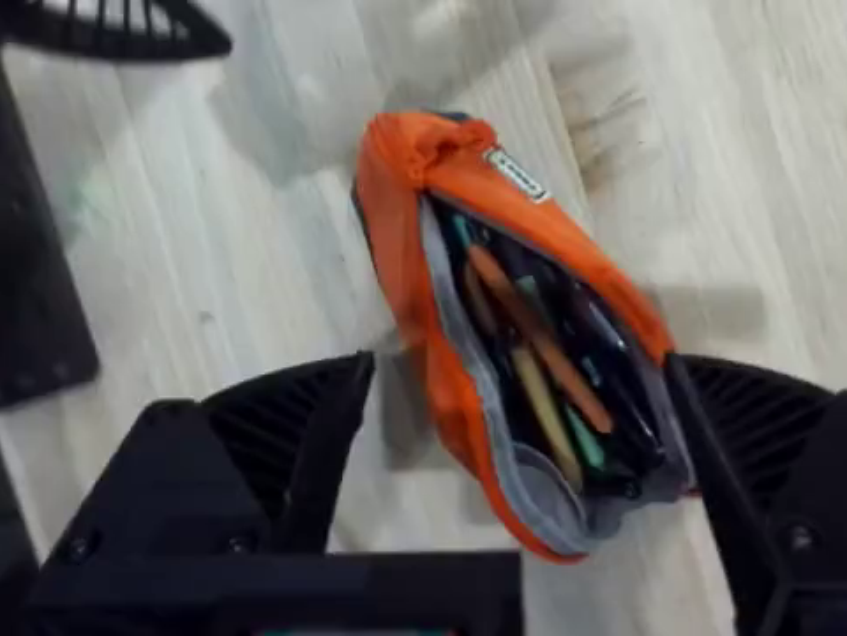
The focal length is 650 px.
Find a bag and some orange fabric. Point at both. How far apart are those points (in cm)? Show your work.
Bag: at (537, 338), depth ≈ 31.5 cm
Orange fabric: at (420, 149), depth ≈ 25.8 cm
Gap in the image plane ≈ 9.2 cm
Depth gap = 31.5 − 25.8 = 5.7 cm
Total distance = √(gap in the image plane² + depth gap²) = √(9.2² + 5.7²) = 10.8 cm
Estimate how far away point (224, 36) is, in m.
0.21
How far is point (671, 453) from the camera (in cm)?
31.6
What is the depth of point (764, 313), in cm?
35.1
